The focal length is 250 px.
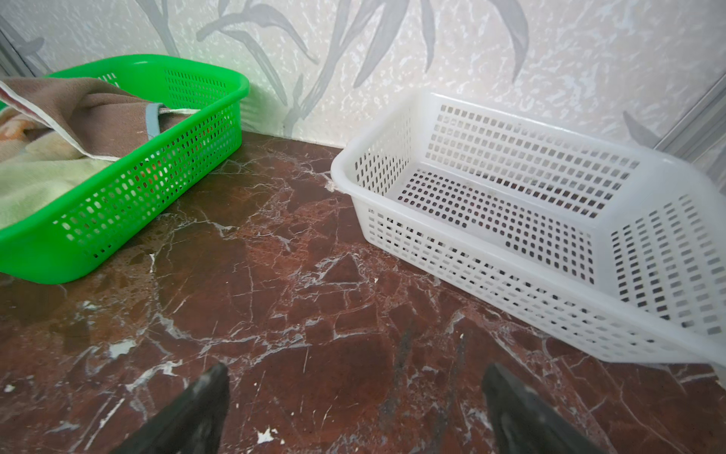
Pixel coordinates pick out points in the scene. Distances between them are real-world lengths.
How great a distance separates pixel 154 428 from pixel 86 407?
0.234 metres

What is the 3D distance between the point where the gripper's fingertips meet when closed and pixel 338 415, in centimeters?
15.2

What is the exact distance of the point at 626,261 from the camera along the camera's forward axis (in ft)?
0.973

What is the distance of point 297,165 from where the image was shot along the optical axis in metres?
0.427

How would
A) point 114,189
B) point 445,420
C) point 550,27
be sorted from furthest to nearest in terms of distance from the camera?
point 550,27 → point 114,189 → point 445,420

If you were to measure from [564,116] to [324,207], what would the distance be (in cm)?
38.6

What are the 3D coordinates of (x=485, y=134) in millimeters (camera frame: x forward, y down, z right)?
(374, -129, 192)

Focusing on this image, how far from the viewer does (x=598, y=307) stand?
0.172m

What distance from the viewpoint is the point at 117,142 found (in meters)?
0.331

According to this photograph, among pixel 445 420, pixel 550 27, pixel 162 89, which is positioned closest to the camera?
pixel 445 420

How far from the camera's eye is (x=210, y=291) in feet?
0.912

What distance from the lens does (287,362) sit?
0.237 m

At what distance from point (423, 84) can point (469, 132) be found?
10.3 cm

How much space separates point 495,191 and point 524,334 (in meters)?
0.208

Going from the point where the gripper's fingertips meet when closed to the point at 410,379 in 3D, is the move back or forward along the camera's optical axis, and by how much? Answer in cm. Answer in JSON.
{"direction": "forward", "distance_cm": 13.8}

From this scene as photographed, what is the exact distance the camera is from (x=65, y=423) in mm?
200

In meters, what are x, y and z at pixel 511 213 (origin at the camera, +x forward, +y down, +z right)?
(0.369, -0.020, 0.227)

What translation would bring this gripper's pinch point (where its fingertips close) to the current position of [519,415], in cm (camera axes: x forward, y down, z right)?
(-2.1, 0.0, 4.9)

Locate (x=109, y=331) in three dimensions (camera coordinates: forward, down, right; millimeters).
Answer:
(246, 92, -235)

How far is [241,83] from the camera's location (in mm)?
389

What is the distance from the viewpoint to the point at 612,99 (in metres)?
0.362

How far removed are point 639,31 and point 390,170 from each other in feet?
1.105

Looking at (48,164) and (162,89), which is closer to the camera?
(48,164)

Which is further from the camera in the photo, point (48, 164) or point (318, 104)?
point (318, 104)

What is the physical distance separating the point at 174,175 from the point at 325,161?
217mm

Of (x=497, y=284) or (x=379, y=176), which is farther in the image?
(x=379, y=176)

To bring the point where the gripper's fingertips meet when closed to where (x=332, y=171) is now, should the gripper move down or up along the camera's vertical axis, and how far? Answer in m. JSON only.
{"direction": "up", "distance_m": 0.101}
